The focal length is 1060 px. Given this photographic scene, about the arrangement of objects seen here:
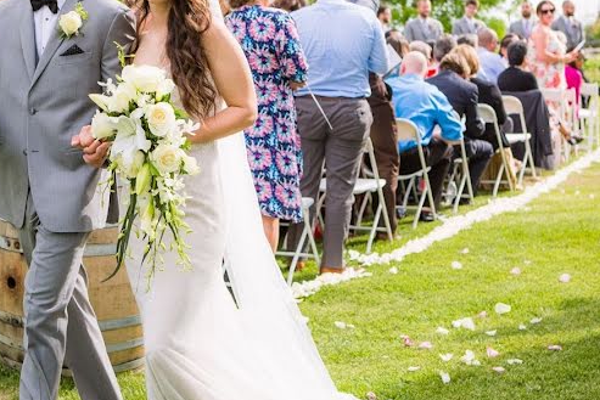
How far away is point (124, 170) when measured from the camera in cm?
350

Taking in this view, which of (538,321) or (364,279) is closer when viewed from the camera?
(538,321)

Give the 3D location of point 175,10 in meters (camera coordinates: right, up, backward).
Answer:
(-0.46, 0.70, -3.87)

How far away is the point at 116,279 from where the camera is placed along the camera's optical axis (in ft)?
16.7

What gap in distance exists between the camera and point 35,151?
3.91 meters

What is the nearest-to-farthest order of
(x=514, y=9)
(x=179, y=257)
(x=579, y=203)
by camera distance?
(x=179, y=257) → (x=579, y=203) → (x=514, y=9)

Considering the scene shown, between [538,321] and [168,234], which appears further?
[538,321]

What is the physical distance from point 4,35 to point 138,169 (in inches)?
37.0

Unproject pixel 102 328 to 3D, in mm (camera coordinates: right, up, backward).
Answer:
(-948, -620, -5100)

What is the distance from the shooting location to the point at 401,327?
6200 mm

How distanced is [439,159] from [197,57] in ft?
21.5

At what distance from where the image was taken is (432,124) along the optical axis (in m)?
9.84

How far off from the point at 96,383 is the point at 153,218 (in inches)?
37.8

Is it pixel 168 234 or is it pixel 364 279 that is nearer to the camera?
pixel 168 234

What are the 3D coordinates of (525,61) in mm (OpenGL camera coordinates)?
(2985, 1846, -14260)

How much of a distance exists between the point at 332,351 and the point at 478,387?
918 millimetres

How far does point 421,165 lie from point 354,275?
7.85ft

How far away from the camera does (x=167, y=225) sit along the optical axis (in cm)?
371

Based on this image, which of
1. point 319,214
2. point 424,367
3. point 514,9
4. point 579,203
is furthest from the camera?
point 514,9

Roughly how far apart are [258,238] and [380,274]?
11.3 ft

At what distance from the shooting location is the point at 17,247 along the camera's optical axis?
198 inches

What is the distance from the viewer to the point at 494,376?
5235 millimetres

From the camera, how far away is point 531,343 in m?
5.80
